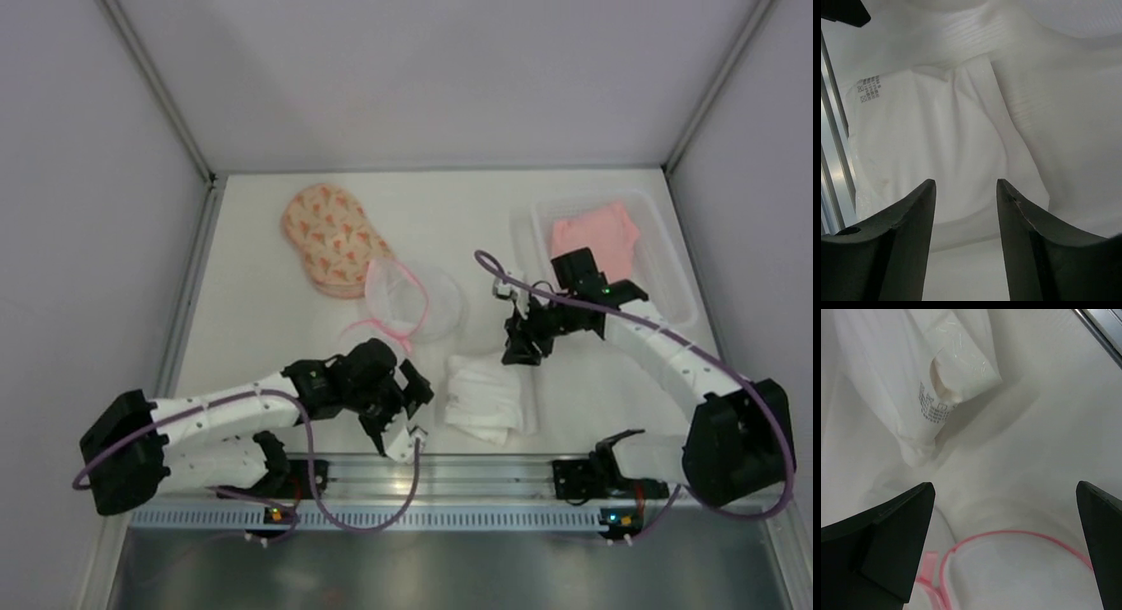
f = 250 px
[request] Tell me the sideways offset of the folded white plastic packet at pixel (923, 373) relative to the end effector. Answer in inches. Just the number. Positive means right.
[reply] -1.9
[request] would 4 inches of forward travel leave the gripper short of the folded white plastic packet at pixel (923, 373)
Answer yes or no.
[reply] No.
